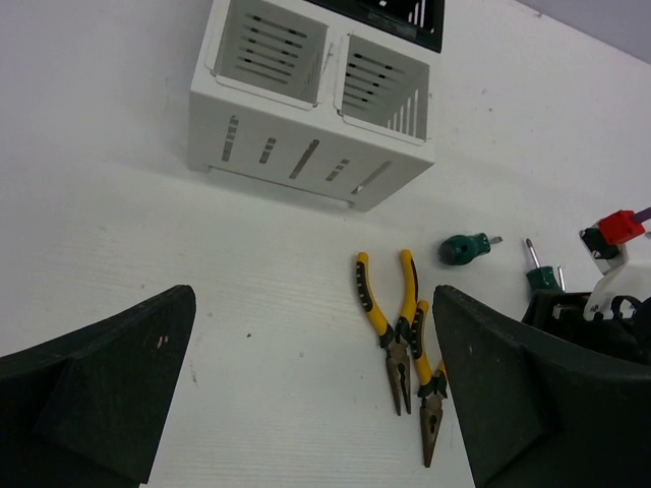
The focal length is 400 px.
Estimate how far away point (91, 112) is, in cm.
35.4
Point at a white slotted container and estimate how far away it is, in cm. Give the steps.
Location: (310, 101)
Edge pixels: (196, 72), (433, 130)
Apparent size = sqrt((433 - 196)**2 + (130 - 72)**2) = 244 px
True size ~ 17.8 cm
Depth = focal length * true size / apparent size = 400 * 17.8 / 244 = 29.2 cm
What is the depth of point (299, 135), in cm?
29.1
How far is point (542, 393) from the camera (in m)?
0.074
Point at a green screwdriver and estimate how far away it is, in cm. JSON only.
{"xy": [541, 279], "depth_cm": 46.0}
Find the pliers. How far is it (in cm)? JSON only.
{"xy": [408, 330], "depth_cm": 39.7}
